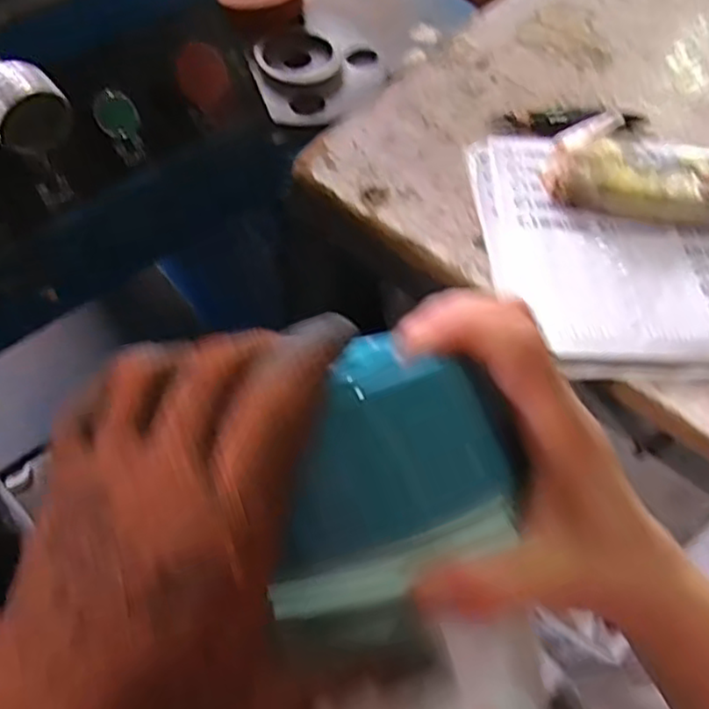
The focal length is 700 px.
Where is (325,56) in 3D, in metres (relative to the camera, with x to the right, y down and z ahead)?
(-0.026, -0.268, 0.626)

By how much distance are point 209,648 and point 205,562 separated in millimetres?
18

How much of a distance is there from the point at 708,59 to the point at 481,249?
344 millimetres

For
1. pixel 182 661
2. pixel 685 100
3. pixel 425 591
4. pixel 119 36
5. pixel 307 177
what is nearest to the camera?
pixel 182 661

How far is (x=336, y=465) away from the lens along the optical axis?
237mm

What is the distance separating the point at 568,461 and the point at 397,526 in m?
0.064

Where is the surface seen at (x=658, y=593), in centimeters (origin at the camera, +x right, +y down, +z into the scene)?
(10.1, 7.9, 23.1)

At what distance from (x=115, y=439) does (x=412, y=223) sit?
0.351 m

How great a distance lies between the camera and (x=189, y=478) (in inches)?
6.59

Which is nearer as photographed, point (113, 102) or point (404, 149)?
point (113, 102)

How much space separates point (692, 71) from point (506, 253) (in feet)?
1.003

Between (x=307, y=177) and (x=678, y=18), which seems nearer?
(x=307, y=177)

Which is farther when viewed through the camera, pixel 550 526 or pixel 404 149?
pixel 404 149

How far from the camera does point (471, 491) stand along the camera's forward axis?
25.1cm

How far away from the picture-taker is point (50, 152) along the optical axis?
452 millimetres

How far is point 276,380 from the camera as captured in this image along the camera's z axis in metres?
0.180

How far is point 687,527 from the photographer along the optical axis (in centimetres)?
66.0

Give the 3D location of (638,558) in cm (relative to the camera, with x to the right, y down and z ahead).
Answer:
(9.2, 6.6, 22.6)

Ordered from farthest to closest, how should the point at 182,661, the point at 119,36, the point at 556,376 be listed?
the point at 119,36, the point at 556,376, the point at 182,661

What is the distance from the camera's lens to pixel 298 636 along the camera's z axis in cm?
20.2

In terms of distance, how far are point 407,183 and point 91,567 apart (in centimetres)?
41.3

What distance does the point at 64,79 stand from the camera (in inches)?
17.45

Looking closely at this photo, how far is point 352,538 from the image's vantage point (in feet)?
0.782
